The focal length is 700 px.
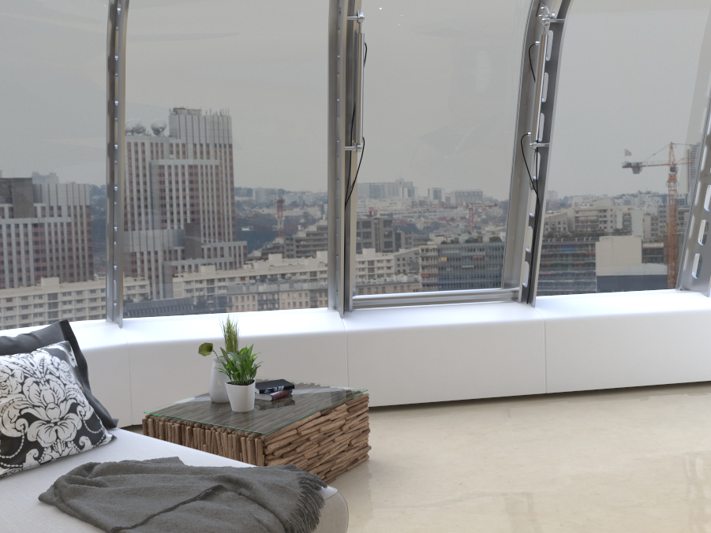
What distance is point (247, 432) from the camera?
137 inches

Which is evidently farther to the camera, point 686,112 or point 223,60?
point 686,112

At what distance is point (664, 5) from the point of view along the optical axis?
5162mm

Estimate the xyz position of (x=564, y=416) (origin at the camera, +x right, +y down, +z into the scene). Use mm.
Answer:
(1479, 1063, 4974)

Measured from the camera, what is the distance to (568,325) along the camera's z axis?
542 centimetres

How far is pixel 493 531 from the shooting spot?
3221 mm

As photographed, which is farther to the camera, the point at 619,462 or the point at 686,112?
the point at 686,112

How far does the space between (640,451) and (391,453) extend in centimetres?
149

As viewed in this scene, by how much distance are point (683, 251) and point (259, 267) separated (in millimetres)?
3610

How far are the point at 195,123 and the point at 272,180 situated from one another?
69 cm

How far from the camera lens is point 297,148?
5.15 meters

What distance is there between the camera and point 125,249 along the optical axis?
520 cm

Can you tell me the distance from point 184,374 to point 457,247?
91.7 inches

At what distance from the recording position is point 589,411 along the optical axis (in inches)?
200

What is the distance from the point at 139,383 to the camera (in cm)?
492

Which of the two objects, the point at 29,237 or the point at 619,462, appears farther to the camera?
the point at 29,237

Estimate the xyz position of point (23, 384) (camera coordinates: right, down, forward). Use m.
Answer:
(-1.42, 0.50, 2.99)

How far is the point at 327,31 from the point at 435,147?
1182 mm

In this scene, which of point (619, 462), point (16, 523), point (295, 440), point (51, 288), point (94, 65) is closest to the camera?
point (16, 523)

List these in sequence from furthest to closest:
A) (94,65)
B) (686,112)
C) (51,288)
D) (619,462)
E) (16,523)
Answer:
(686,112), (51,288), (94,65), (619,462), (16,523)

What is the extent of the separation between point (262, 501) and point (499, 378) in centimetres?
324

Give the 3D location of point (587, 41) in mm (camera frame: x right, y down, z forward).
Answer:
(1743, -1693, 5233)

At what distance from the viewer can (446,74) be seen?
16.9 ft
